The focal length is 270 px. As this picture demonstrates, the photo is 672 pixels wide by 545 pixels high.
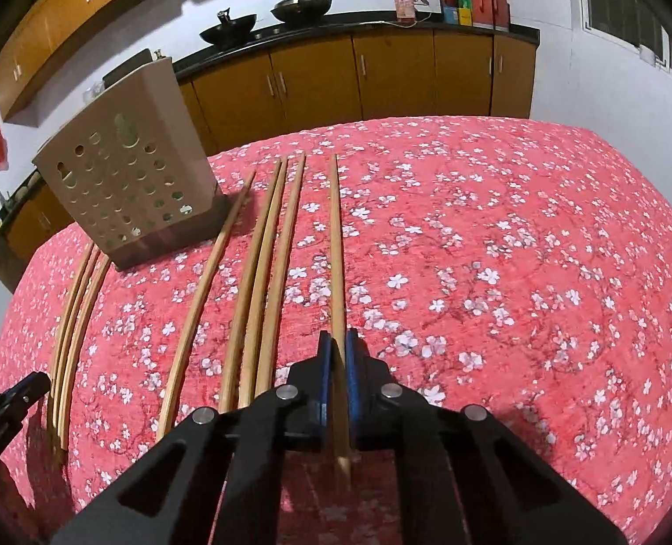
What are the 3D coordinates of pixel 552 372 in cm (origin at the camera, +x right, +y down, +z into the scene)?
(10.8, 5.0, 9.6)

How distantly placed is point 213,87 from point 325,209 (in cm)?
121.0

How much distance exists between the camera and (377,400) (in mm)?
74

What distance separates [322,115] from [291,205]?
119.6 centimetres

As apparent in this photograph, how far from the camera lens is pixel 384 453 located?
94mm

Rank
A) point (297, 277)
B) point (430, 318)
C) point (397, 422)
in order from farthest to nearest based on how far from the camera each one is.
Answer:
point (297, 277) > point (430, 318) > point (397, 422)

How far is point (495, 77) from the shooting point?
1.020 m

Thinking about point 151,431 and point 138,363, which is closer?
point 151,431

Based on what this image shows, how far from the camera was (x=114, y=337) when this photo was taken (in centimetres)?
14.9

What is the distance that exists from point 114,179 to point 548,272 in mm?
298

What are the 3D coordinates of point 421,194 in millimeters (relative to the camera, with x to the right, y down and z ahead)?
(65, -59, 193)

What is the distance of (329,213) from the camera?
19.3 centimetres

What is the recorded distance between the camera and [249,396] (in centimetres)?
11.5

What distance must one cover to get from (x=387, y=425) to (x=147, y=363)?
0.150m

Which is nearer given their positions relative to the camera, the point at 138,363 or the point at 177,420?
the point at 177,420

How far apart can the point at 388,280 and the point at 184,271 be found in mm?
145

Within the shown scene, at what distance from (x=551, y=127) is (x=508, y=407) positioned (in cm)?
43.3

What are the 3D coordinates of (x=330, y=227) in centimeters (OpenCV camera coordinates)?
(-0.4, -3.1, 18.3)

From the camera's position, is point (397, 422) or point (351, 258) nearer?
point (397, 422)

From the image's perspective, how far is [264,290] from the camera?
0.512 ft

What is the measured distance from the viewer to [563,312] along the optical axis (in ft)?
0.374

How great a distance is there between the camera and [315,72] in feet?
3.223

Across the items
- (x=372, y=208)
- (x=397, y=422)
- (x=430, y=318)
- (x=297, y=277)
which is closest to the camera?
(x=397, y=422)
